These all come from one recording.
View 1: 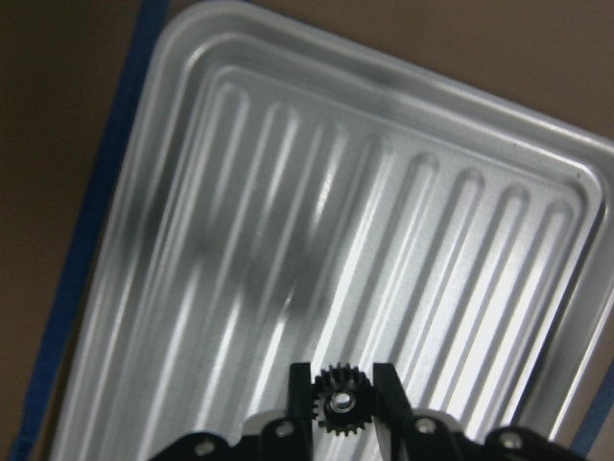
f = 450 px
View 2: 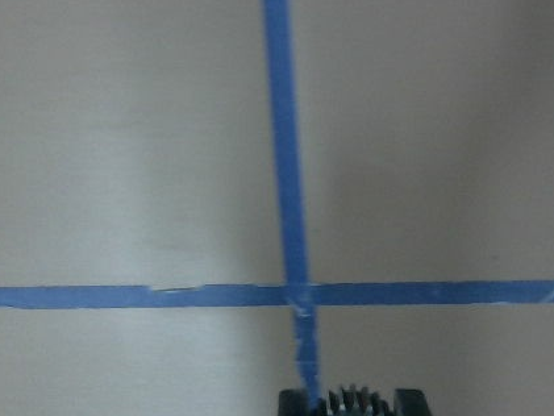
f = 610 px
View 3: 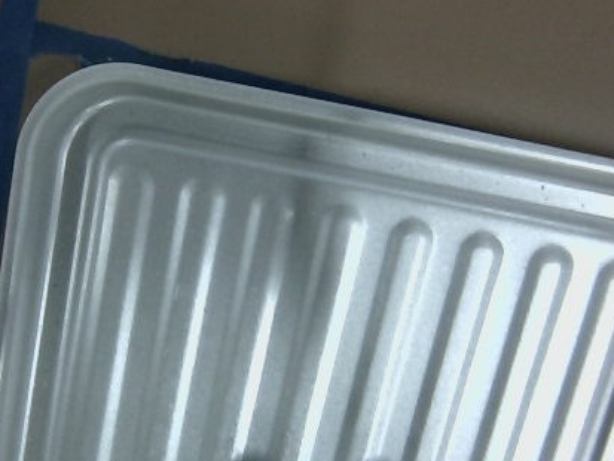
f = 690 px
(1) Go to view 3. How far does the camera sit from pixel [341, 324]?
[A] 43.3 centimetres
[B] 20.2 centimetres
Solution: B
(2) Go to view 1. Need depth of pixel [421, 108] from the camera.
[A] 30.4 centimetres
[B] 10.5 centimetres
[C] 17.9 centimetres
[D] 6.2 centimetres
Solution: C
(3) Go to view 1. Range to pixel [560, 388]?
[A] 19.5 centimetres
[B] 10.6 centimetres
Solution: A
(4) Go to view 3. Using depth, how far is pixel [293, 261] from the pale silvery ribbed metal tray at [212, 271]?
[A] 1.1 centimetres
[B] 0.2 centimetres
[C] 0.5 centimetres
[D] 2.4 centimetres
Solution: D
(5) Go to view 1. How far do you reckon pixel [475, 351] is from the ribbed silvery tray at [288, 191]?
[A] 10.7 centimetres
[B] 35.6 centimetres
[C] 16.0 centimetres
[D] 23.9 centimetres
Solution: A
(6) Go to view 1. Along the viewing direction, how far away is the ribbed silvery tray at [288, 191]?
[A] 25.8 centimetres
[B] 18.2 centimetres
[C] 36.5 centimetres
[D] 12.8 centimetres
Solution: B
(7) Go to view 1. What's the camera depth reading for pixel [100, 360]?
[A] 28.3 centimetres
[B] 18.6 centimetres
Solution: B
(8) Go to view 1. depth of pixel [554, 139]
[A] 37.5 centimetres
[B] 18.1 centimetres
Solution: B
